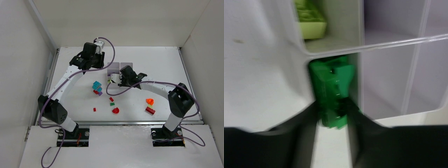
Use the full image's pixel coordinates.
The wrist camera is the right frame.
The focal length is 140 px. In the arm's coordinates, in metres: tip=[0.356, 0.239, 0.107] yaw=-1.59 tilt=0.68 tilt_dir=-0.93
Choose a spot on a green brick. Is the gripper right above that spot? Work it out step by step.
Green brick: at (331, 87)
Where the gripper would land: (331, 102)
Offset right in the picture ≈ -0.009 m
Offset up in the picture ≈ 0.027 m
Picture right, in the arm's axes = (cos(yaw), sin(yaw)) = (cos(-1.59), sin(-1.59)) = (-0.019, -1.000)
Picture up, in the arm's axes = (-sin(yaw), cos(yaw)) = (1.000, -0.019)
Move = offset right · picture right + offset up · picture up = -0.009 · (-0.019, -1.000) + 0.027 · (1.000, -0.019) = (0.027, 0.008) m
New position = tip + move = (0.356, 0.239) + (0.027, 0.008) = (0.383, 0.247) m
Length of the move = √(0.027² + 0.008²) = 0.028 m
Lined up (within 0.02 m)? 0.028 ≥ 0.02, so no
